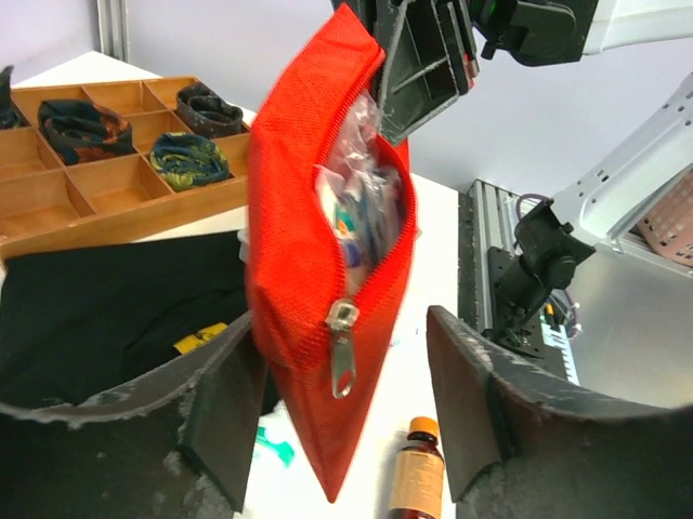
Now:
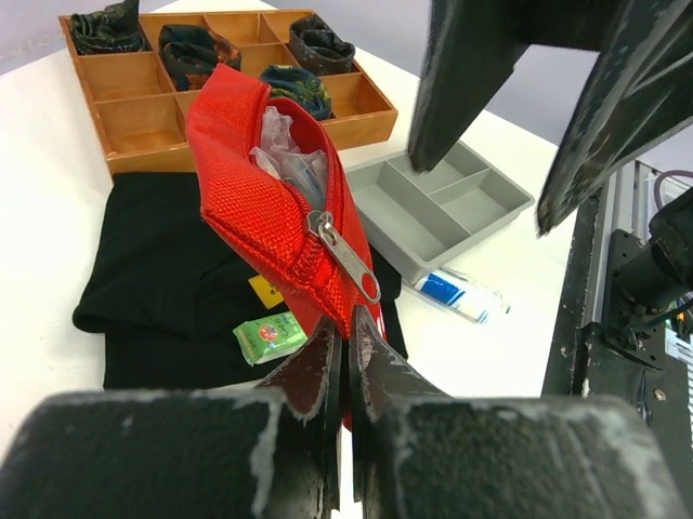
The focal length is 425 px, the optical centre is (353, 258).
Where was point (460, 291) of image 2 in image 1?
hidden
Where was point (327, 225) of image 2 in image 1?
moved
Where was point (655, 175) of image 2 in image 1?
[512, 198]
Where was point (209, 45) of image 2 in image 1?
[95, 118]
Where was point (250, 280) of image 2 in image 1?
[176, 344]
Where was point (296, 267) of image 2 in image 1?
moved
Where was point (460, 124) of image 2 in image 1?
moved
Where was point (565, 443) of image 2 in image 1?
on the gripper
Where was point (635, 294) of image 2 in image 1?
[514, 299]
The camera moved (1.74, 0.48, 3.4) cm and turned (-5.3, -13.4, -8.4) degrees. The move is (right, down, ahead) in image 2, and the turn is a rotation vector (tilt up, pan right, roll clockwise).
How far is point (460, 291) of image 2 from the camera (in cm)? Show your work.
Match in image 1: hidden, so can't triangulate
Depth ≈ 42.6 cm
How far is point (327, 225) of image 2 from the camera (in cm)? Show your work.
Match in image 1: it moved, so can't triangulate
Depth ≈ 11.9 cm
